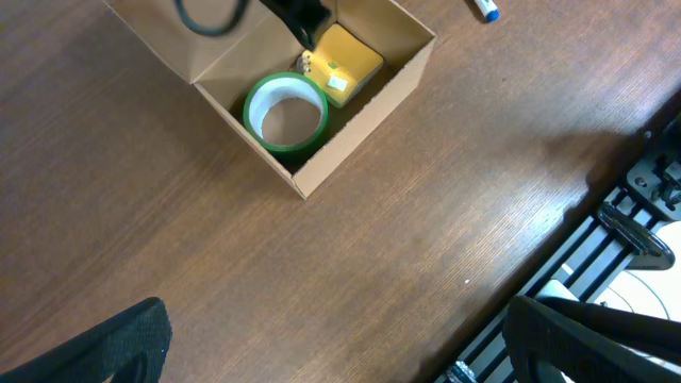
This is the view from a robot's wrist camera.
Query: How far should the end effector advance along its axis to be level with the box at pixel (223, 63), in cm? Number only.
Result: 28.1
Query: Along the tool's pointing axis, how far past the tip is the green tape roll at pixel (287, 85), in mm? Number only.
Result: 324
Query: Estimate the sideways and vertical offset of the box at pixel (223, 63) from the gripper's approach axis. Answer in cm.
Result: 11.3 to the left and 3.8 up
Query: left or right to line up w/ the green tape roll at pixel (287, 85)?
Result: left
